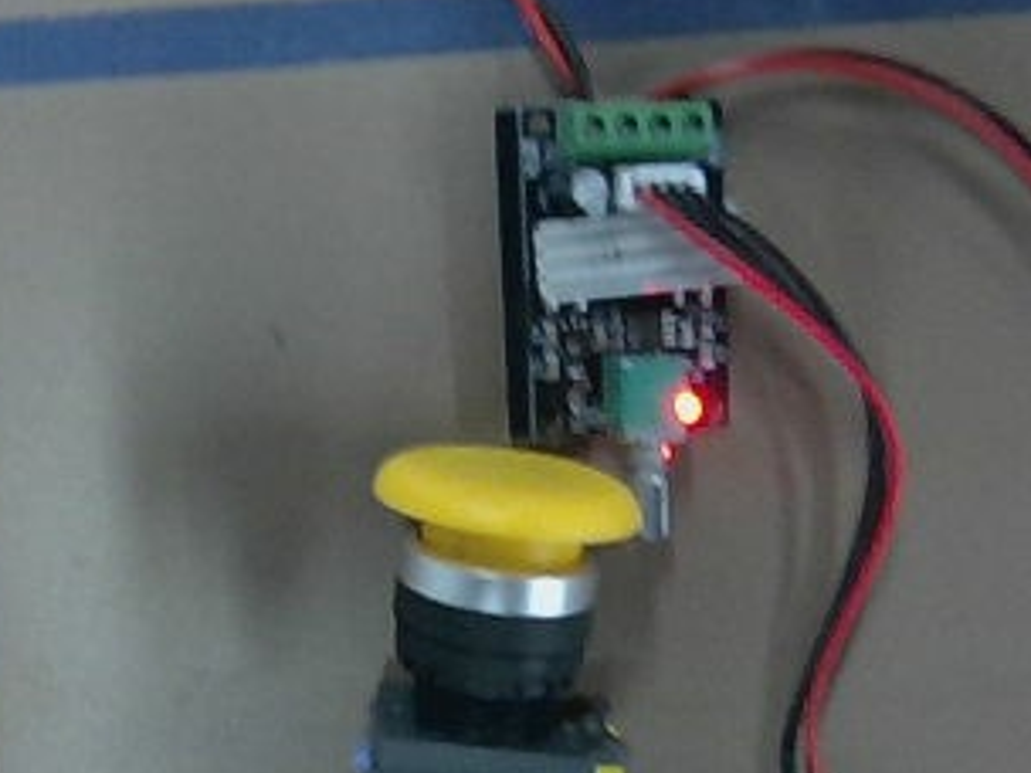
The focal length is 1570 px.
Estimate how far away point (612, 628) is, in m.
0.252
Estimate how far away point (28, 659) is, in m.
0.252
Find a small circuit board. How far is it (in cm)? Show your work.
Position in the image: (612, 303)
Opposite edges: (506, 324), (727, 315)
Apparent span = √((727 - 506)² + (324 - 315)²) = 221 px
True span ≈ 3.4 cm
Depth = focal length × true span / apparent span = 1570 × 3.4 / 221 = 24.2 cm
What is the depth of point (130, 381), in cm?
24.6
